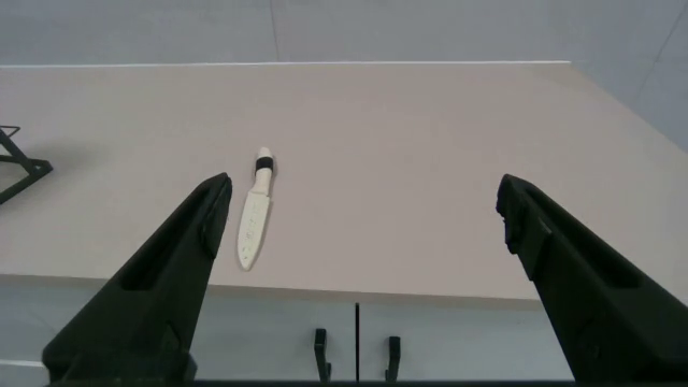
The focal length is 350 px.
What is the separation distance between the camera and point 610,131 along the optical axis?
0.469m

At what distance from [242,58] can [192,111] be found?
29.5cm

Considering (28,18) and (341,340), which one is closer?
(341,340)

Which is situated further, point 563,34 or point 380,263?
point 563,34

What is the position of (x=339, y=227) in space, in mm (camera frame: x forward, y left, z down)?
(357, 4, 35)

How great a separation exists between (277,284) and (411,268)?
0.121m

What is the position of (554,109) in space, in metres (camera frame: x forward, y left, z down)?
(0.512, -0.309, -0.123)

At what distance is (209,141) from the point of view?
1.537 feet

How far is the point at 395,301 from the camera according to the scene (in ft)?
1.008

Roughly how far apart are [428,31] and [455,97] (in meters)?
0.257

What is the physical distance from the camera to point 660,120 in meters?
0.823

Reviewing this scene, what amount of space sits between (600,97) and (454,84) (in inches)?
8.66

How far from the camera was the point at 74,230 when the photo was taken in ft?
1.183

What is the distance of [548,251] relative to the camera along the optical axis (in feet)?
0.311

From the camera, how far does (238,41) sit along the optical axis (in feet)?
2.459

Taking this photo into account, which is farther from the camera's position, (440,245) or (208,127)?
(208,127)

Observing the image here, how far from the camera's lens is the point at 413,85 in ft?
1.884
